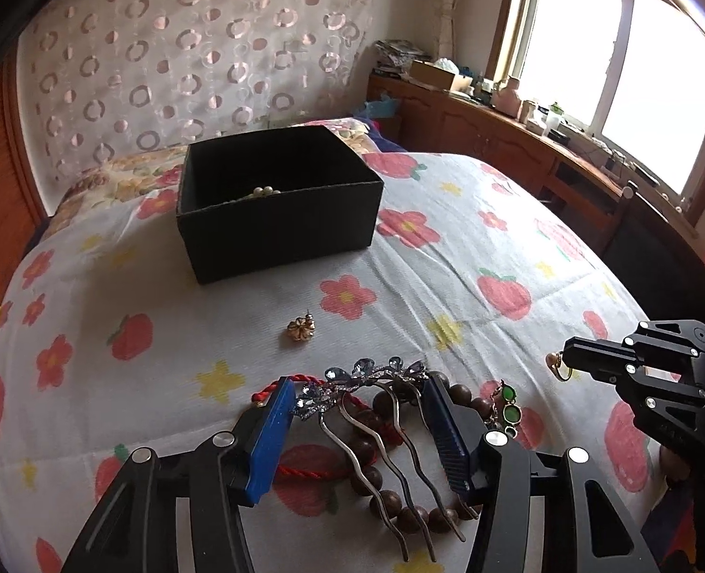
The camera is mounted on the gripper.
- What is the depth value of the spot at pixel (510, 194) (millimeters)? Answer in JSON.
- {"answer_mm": 344}
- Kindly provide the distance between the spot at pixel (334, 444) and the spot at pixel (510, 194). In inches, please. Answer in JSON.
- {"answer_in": 14.8}
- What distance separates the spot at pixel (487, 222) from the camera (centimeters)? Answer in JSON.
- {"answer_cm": 27.5}
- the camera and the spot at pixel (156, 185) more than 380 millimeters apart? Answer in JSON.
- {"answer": true}
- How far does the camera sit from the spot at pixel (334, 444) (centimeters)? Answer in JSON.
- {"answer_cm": 12.1}
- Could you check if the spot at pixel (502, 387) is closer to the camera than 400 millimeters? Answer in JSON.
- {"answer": true}
